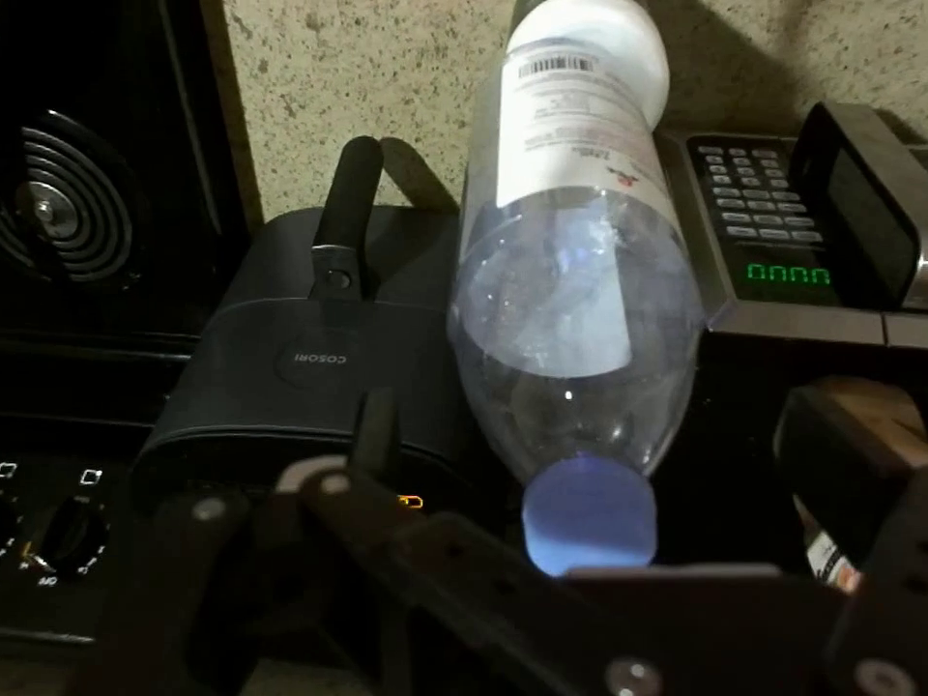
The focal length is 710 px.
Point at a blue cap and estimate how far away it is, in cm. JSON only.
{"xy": [589, 499], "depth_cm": 16.8}
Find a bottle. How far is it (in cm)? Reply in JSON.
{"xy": [576, 312], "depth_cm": 19.6}
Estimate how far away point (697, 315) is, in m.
0.21
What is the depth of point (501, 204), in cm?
22.7
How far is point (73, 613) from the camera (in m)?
0.51
